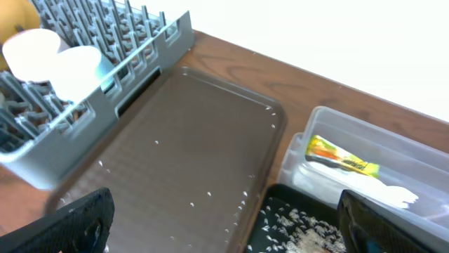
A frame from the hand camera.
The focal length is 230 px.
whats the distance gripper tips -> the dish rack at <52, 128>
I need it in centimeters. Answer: Around 34.6 cm, I'd say.
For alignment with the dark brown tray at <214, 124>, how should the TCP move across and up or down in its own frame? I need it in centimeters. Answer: Shift 1.9 cm to the left and 12.2 cm down.
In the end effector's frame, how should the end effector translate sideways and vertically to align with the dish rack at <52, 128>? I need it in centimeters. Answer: The alignment correction needed for the dish rack at <52, 128> in gripper coordinates is 25.2 cm to the left and 7.1 cm down.
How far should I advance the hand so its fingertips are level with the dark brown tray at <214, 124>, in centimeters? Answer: Around 35.8 cm forward.
